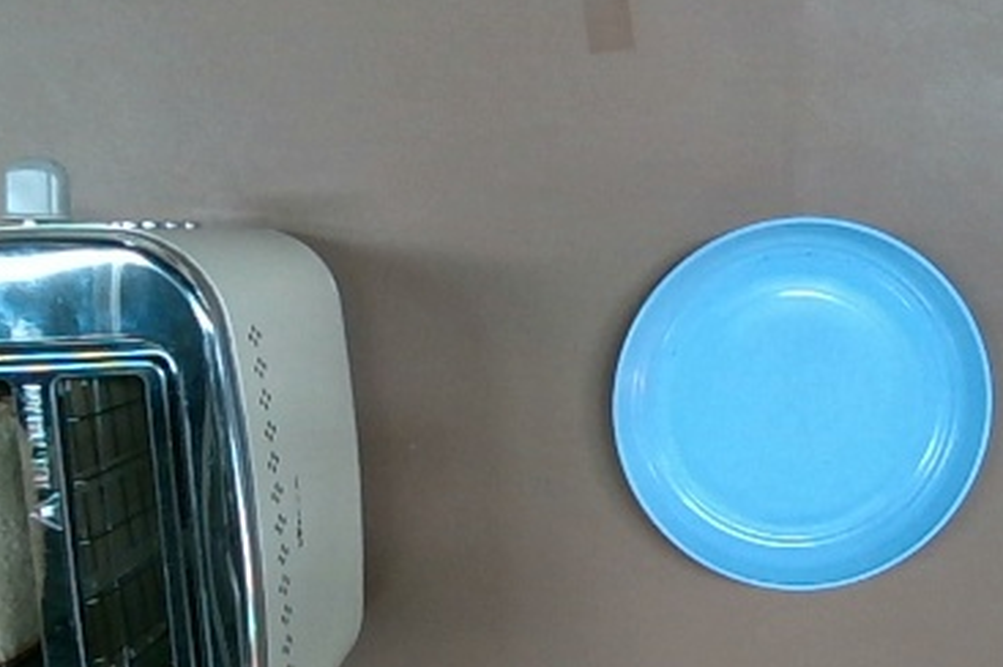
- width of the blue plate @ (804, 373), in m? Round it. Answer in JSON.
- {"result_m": 0.20}
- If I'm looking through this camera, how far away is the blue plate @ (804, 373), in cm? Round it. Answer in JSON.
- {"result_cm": 57}
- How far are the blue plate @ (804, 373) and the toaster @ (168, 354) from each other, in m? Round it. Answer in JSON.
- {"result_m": 0.32}
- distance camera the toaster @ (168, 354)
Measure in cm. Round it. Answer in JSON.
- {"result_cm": 40}
